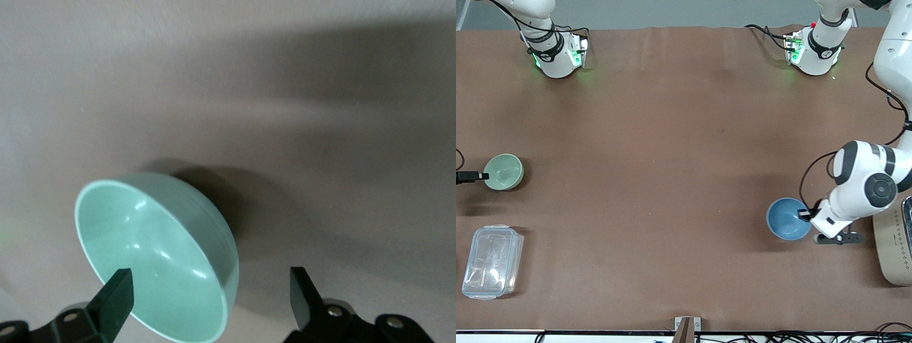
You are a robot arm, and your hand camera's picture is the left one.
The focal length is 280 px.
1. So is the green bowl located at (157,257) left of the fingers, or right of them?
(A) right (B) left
(B) left
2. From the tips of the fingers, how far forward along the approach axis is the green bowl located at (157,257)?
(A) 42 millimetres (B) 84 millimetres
(B) 84 millimetres
